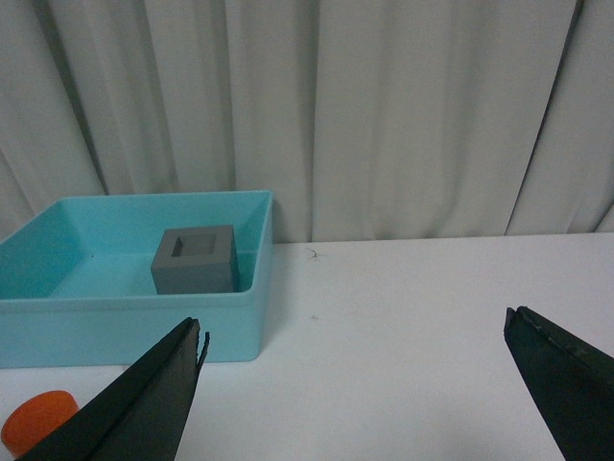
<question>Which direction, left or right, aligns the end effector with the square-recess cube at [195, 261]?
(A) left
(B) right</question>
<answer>A</answer>
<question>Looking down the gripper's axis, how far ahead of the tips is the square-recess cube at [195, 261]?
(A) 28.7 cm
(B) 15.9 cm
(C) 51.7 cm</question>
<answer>A</answer>
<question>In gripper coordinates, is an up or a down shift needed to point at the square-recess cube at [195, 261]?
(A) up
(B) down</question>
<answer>B</answer>
